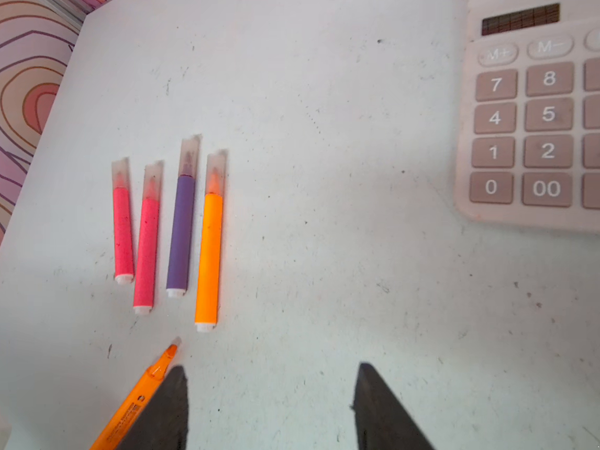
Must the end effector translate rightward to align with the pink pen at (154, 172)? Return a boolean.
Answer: False
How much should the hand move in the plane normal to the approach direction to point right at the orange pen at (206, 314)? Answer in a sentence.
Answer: You'd move 39 mm left and 105 mm down.
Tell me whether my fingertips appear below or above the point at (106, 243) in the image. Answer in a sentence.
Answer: In the image, the fingertips are below the point at (106, 243).
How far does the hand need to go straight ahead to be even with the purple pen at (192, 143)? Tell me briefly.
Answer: 252 mm from the fingertips.
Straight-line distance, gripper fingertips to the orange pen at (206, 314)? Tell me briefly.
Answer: 169 mm away.
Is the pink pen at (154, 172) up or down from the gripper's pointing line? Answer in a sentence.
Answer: To aim directly at the pink pen at (154, 172), the end effector must shift, in its own frame, down.
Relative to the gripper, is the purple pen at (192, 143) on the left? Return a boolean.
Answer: True
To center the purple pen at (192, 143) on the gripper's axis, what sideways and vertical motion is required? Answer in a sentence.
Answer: It's 65 mm left and 31 mm down in the gripper's frame.
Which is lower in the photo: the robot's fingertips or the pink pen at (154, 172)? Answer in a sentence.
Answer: The robot's fingertips are lower in the photo.
